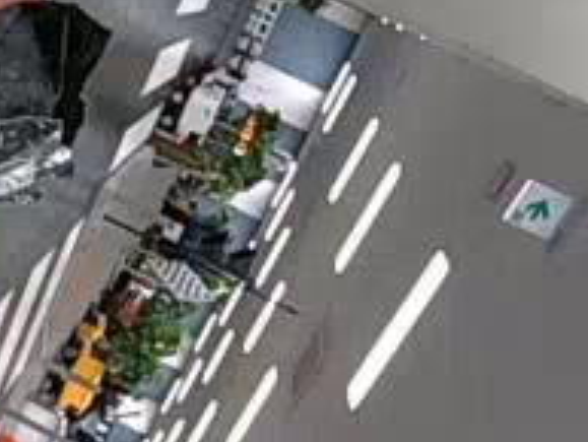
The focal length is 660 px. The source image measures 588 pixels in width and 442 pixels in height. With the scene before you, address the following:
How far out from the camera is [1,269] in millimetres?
4646

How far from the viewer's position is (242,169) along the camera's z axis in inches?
381.30

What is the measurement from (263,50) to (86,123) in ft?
29.714

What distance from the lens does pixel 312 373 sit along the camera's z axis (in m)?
6.227

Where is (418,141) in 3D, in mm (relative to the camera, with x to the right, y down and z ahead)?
(1152, -764, 6632)

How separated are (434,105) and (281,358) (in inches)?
123.85

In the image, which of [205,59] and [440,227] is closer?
[440,227]

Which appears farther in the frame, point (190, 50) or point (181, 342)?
point (181, 342)

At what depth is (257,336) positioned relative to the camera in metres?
8.983

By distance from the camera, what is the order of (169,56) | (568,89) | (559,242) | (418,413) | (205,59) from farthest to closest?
(205,59), (169,56), (418,413), (559,242), (568,89)

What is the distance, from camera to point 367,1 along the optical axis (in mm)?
2123

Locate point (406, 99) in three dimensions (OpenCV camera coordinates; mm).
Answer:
(1265, -1428, 8035)

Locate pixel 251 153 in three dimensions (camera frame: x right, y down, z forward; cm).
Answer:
(-66.1, -99.7, 984.2)

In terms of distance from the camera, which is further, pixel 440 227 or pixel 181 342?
pixel 181 342

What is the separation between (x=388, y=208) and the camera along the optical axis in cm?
649.1

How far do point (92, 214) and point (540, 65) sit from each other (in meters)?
5.751

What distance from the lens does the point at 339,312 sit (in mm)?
6304

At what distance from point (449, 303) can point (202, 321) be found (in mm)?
7682

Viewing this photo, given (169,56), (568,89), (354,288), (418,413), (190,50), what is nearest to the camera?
(568,89)

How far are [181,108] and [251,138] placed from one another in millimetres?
1370

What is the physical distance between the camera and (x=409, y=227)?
18.584ft

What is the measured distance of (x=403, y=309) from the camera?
4880 mm

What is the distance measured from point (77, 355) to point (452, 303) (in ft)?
25.132
